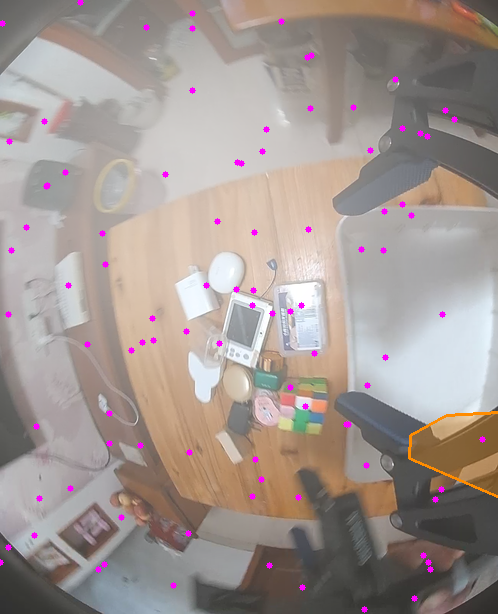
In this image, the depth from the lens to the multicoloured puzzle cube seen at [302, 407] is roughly 25.1 centimeters.
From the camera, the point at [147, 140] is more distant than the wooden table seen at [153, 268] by 67.7 centimeters.
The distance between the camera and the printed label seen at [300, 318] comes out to 26.1 centimeters.
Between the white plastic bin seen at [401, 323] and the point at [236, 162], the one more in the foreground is the white plastic bin seen at [401, 323].
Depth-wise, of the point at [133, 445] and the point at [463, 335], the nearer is the point at [463, 335].
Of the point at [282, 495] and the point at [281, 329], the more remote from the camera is the point at [282, 495].
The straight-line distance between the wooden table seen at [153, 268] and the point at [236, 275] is 15.7 centimeters.
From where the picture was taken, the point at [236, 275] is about 28.9 centimeters away.
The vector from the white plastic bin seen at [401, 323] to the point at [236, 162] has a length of 97.6 centimeters.
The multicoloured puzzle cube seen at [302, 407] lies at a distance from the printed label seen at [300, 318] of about 10.1 centimeters.
